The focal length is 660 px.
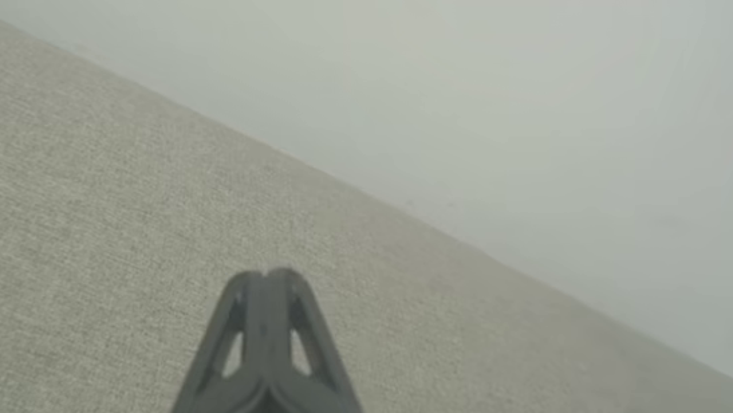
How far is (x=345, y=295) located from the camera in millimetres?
347

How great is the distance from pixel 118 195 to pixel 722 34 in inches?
23.62

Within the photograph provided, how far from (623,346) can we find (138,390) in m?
0.40

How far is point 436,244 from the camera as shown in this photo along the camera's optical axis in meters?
0.48

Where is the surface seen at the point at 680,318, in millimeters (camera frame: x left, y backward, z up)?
(-385, -846, -139)

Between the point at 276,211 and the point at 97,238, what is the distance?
0.423 feet

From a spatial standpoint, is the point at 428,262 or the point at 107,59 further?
the point at 107,59

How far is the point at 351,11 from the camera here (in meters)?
0.60

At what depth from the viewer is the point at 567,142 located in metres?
0.70

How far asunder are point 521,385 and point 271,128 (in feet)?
1.22

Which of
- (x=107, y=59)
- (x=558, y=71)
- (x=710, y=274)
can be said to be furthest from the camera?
(x=710, y=274)

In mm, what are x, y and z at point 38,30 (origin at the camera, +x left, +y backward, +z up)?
(295, -570, 160)

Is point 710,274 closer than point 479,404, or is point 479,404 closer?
point 479,404

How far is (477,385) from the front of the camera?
1.144ft

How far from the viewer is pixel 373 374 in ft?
1.00

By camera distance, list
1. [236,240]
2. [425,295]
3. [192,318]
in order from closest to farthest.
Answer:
[192,318], [236,240], [425,295]

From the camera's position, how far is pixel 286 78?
626mm

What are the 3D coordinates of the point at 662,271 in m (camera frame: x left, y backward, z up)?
(-0.344, -0.804, -0.077)

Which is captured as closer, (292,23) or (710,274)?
(292,23)

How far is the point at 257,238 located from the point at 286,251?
0.02m

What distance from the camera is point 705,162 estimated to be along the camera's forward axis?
73.5cm

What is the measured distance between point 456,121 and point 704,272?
0.38 meters

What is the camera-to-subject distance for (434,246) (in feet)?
1.55
